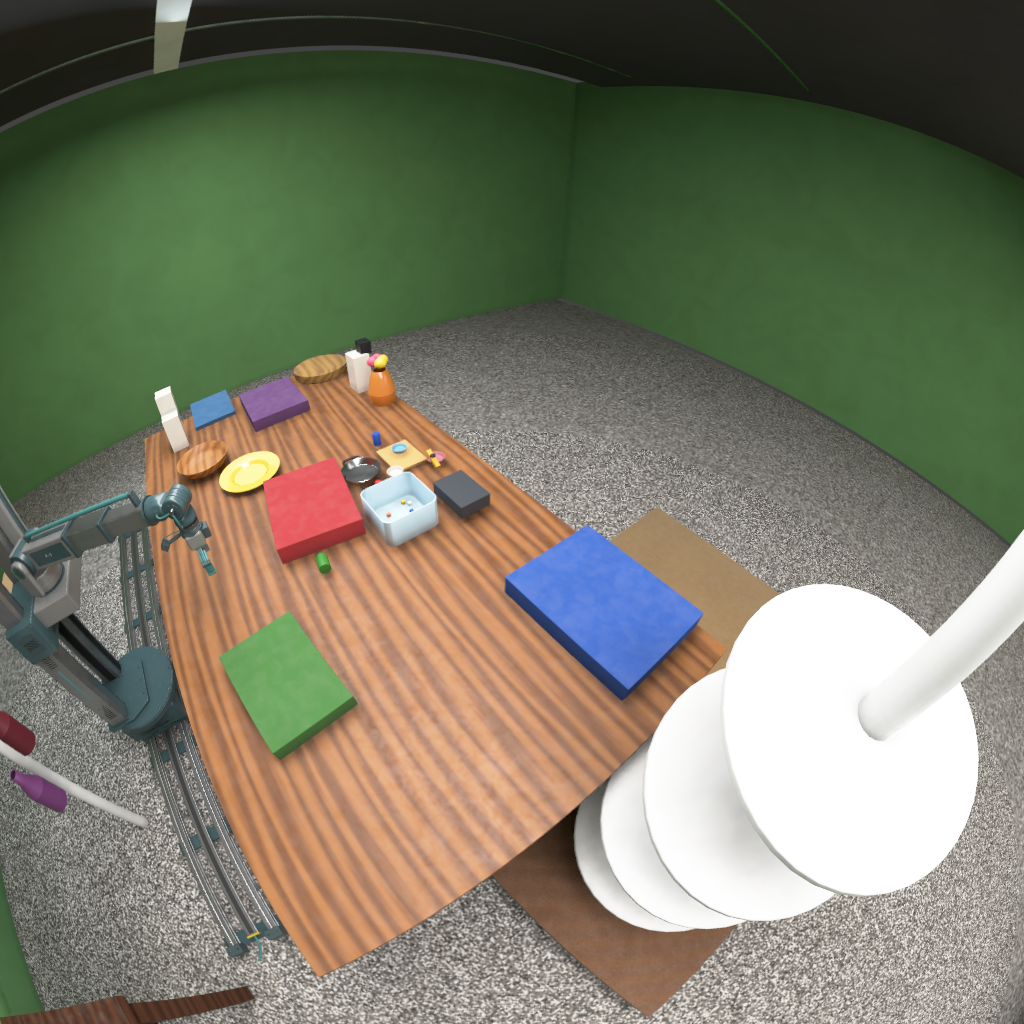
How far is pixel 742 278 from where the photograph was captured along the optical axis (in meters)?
4.13

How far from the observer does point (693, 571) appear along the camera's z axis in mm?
2383

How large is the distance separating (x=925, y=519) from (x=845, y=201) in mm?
3110

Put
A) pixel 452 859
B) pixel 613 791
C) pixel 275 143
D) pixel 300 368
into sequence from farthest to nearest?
pixel 275 143, pixel 300 368, pixel 613 791, pixel 452 859

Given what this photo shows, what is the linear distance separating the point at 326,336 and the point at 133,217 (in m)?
2.51

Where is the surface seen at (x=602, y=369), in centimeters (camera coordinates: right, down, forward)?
(91.5, -144.1, 435.5)

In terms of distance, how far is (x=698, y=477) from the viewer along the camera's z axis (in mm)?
3057

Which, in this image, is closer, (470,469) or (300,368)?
(470,469)

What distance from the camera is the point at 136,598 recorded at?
6.559 feet

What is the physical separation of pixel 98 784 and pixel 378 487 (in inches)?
80.65

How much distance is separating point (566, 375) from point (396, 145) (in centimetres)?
313.5

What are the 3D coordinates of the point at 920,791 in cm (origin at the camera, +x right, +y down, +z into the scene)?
(56.2, 38.4, 35.0)

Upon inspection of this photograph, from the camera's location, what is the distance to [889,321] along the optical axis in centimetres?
304.6

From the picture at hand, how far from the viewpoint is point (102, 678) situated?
1344 millimetres

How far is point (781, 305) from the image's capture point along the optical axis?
12.892ft

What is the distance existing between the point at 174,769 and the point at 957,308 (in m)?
6.43

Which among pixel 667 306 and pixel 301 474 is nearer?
pixel 301 474

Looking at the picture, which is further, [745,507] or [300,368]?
[745,507]

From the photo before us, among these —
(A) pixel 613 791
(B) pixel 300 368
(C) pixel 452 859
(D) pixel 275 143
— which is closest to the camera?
(C) pixel 452 859

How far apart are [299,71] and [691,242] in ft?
15.17

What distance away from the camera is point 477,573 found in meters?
1.34

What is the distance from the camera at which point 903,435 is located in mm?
3391

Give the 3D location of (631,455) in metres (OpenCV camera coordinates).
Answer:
(0.876, -0.414, 3.218)
